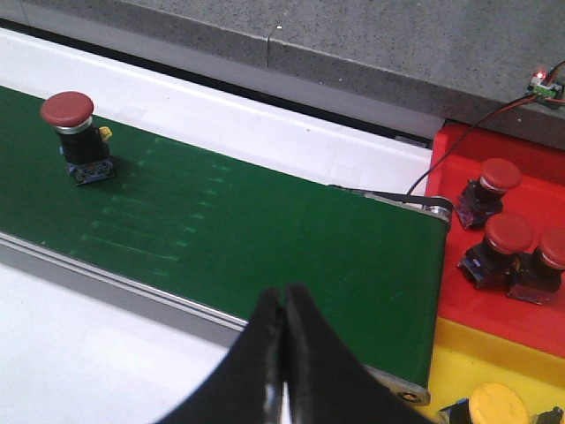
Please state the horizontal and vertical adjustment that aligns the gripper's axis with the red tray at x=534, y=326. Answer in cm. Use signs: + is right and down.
22.6, 17.4
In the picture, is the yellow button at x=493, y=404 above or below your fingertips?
below
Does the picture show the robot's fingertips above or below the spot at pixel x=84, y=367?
above
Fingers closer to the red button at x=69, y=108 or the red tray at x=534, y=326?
red button
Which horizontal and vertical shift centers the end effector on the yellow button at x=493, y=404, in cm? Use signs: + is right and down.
13.4, 15.1
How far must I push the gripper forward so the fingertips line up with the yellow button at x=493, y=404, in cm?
12.3
